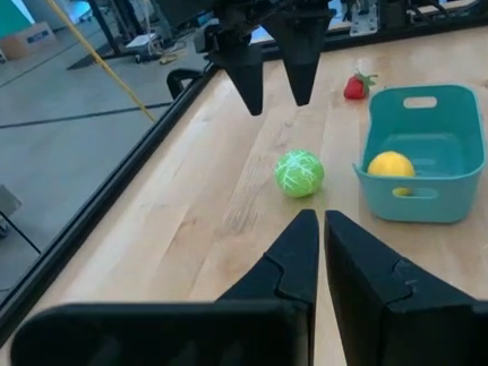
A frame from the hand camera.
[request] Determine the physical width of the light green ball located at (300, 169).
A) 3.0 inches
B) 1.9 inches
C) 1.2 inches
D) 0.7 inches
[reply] B
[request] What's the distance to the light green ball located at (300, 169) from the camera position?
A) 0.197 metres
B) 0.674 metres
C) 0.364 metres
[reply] C
